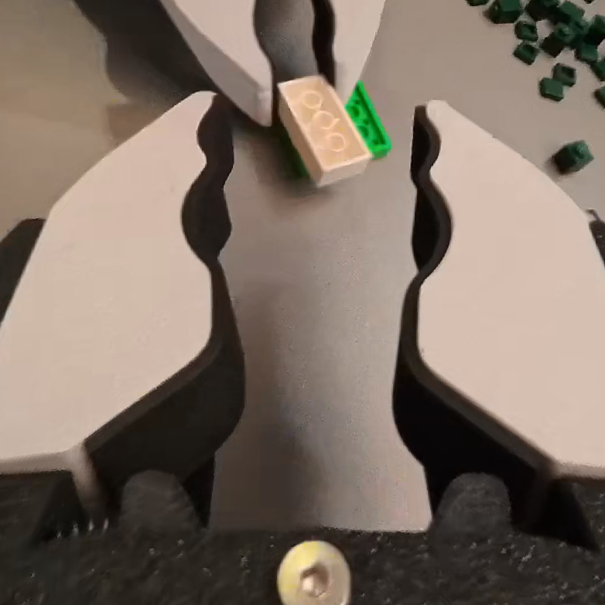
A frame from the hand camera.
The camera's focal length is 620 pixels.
* **the surface at (78, 138) z distance from camera (cm):** 18.1
* **the surface at (151, 454) z distance from camera (cm):** 7.3
* **the surface at (42, 254) z distance from camera (cm):** 8.8
* **the surface at (329, 589) z distance from camera (cm):** 5.9
* **the surface at (546, 8) z distance from camera (cm):** 22.5
* **the surface at (463, 68) z distance from camera (cm):** 21.9
